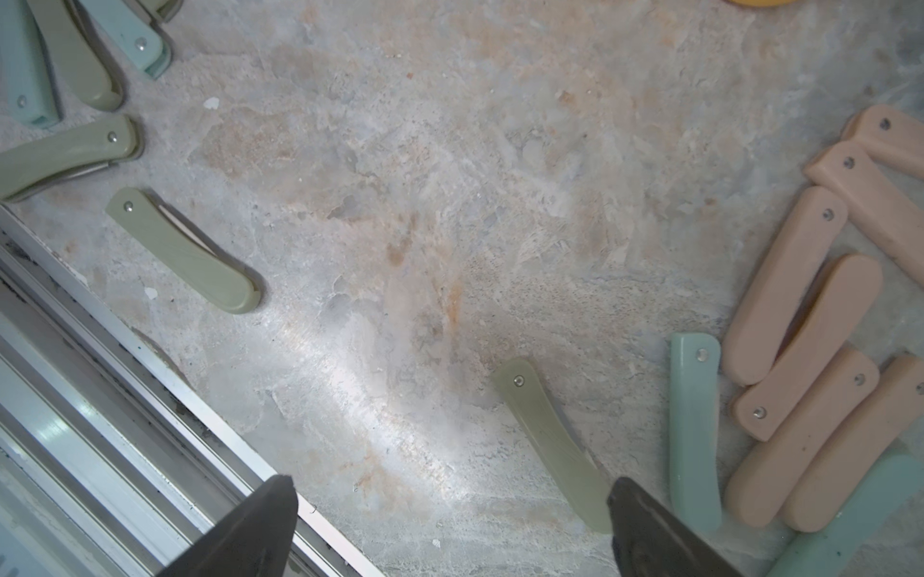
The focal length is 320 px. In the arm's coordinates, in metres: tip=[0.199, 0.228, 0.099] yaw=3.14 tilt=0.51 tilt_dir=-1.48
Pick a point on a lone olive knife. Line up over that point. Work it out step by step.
Lone olive knife: at (549, 445)
Where the gripper would land: (459, 405)
Offset right in the picture ~ 0.049 m
Offset up in the picture ~ -0.017 m
Picture right, in the arm's axes = (cos(yaw), sin(yaw)) = (cos(3.14), sin(3.14)) = (-1.000, 0.002)
Picture up, in the arm's axes = (-sin(yaw), cos(yaw)) = (-0.002, -1.000)
Move = offset right * picture right + offset up * picture up = 0.049 * (-1.000, 0.002) + (-0.017) * (-0.002, -1.000) = (-0.049, 0.017) m
New position = tip + move = (0.199, 0.228) + (-0.049, 0.017) = (0.150, 0.245) m
Distance to move = sqrt((-0.049)**2 + 0.017**2) = 0.052 m
Lined up to begin with (within 0.02 m)? 0.052 >= 0.02, so no
